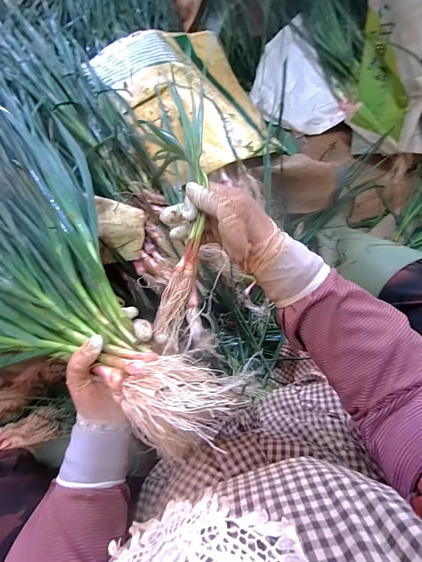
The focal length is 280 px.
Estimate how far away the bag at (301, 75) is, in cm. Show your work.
Opposite edges: (279, 30), (325, 132)
Actual span ≈ 30.5 cm
Apparent span = √((325 − 279)² + (132 − 30)²) = 112 px
Depth = focal length × actual span ÷ apparent span = 280 × 30.5 ÷ 112 = 76.2 cm
